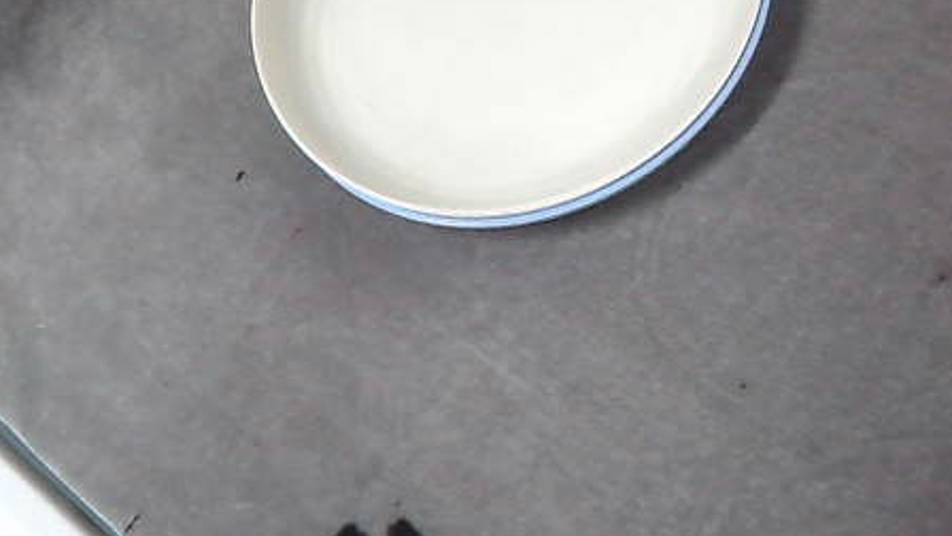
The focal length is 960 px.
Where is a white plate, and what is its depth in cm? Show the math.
Position in the image: (508, 9)
Edge pixels: (253, 22), (763, 22)
Span in pixels = 763 - 253 = 510 px
True span ~ 21.2 cm
Distance from the camera = focal length * true span / span in pixels = 960 * 21.2 / 510 = 39.9 cm
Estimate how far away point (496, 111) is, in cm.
39.1
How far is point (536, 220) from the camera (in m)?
0.36
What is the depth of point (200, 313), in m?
0.41
